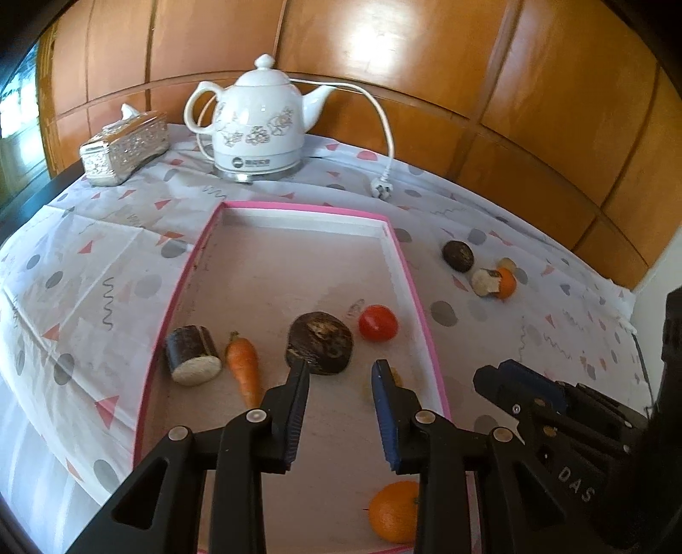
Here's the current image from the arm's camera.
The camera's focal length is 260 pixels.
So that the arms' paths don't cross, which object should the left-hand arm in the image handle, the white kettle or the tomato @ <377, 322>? the white kettle
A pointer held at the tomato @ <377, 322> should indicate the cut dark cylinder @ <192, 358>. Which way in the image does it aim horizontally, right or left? left
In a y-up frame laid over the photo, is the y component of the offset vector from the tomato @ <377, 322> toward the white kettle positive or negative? positive
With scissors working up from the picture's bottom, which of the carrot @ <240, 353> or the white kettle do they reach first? the carrot
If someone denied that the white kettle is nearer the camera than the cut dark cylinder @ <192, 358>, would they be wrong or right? right
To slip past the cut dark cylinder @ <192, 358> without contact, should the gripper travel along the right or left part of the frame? right
